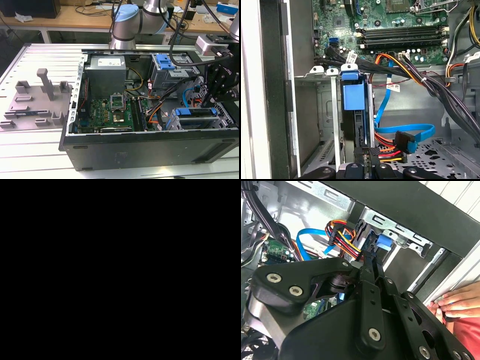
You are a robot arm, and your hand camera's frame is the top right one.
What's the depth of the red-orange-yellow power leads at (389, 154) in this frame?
~17.4 cm.
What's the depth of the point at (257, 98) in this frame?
~34.1 cm.
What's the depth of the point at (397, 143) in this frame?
~19.0 cm.
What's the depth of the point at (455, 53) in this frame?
~30.0 cm.
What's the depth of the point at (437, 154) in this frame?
~27.0 cm.
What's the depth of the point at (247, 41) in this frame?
~34.0 cm.
